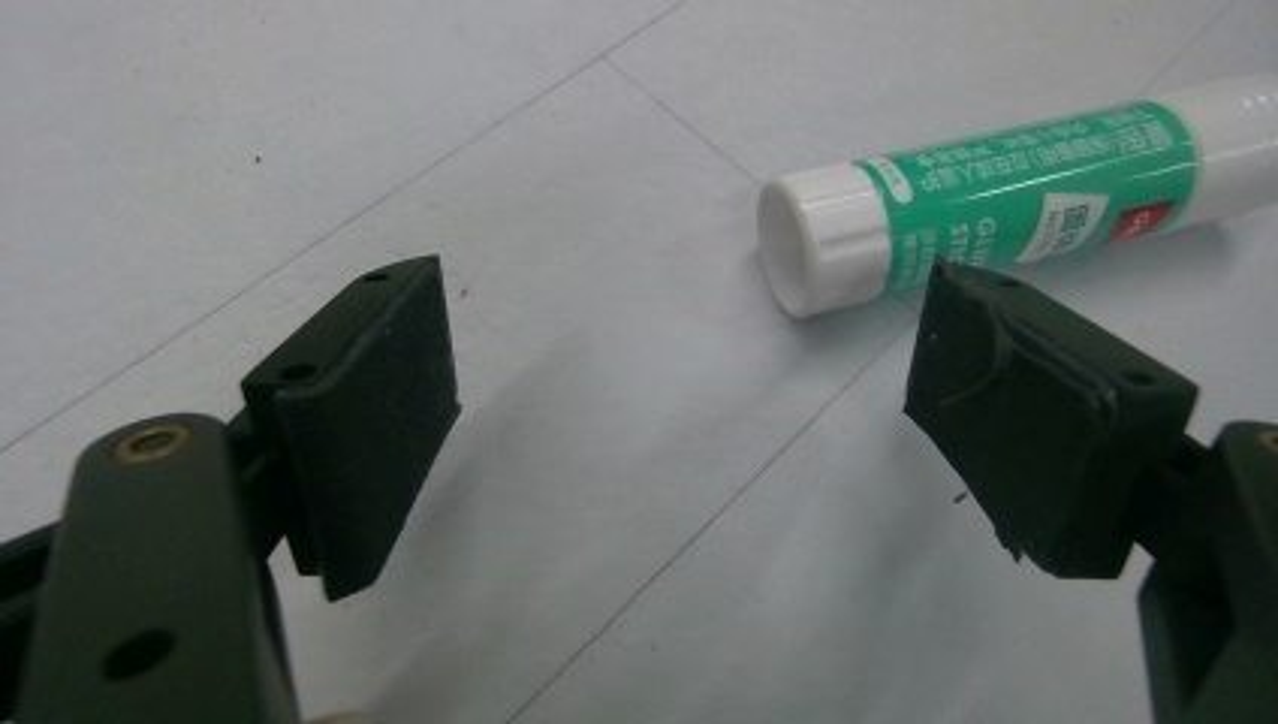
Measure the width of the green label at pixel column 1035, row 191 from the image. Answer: 0.022 metres
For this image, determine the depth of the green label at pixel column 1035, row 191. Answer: 0.107 metres
